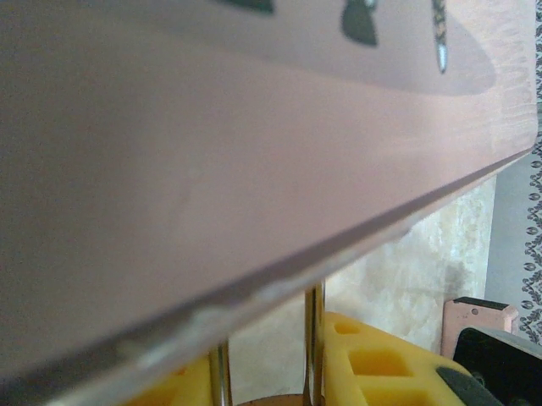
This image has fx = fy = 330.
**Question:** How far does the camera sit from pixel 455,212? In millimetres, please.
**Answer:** 357 millimetres

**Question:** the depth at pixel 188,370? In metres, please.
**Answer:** 0.062 metres

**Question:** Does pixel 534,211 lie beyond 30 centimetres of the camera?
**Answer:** Yes

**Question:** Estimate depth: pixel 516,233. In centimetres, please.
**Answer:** 54.7 centimetres

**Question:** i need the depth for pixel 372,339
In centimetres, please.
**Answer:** 7.3 centimetres

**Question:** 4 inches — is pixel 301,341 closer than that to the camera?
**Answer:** No

